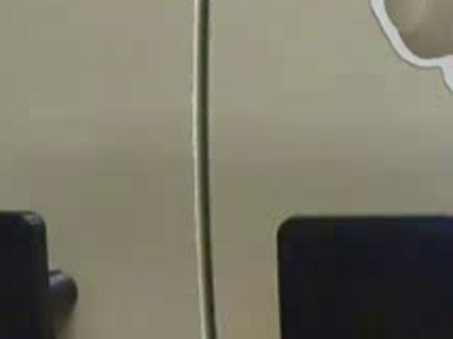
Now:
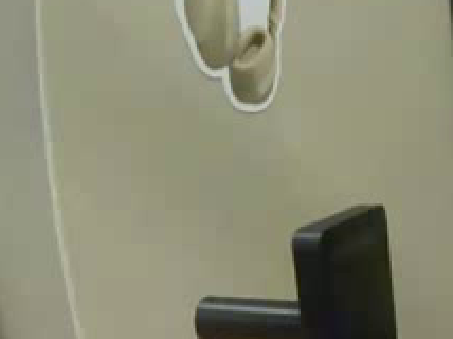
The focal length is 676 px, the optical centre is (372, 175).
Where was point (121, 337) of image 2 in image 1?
moved
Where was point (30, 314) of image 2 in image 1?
moved
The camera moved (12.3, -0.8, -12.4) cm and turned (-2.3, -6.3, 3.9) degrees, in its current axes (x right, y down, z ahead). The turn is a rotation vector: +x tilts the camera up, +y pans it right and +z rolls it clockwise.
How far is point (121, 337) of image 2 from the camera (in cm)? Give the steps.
In image 1: it moved, so can't triangulate
Estimated depth ≈ 10.9 cm
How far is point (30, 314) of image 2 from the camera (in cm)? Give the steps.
In image 1: it moved, so can't triangulate
Estimated depth ≈ 10.1 cm
